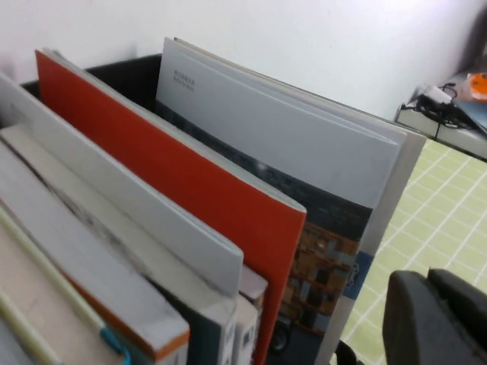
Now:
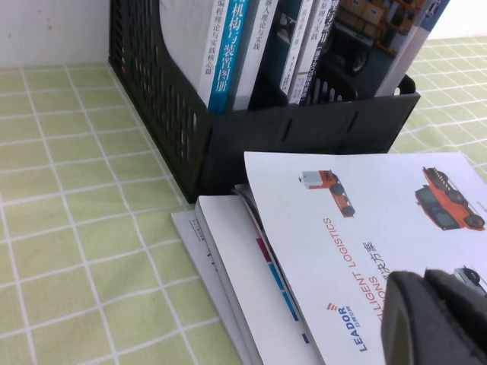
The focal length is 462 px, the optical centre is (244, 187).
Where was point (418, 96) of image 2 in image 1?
[363, 364]
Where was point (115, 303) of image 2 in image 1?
out of view
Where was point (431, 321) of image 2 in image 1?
on the gripper
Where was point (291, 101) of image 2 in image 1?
out of view
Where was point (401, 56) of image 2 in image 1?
[330, 335]
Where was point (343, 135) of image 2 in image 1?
out of view
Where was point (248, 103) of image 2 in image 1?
out of view
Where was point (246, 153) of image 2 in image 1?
out of view
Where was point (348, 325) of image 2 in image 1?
out of view
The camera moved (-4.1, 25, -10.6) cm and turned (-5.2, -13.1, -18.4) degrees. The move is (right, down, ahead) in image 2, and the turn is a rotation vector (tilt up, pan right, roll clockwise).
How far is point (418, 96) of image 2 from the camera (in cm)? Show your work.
In image 1: (363, 364)
Lens distortion: small
Without the rotation = (363, 364) rotated by (5.2, 13.1, 18.4) degrees = (416, 375)
Disparity in y = 375 − 96 = 279 px
Pixels from centre = 375 − 187 = 188 px
Depth = (focal length × move down − pixels from centre × move ahead) ÷ disparity = (462 × 25 − 188 × (-10.6)) ÷ 279 = (11550 − (-1992.8)) ÷ 279 = 13542.8 ÷ 279 = 48.5 cm
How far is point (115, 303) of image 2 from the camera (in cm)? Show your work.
In image 1: out of view, so can't triangulate
Depth ≈ 34.6 cm
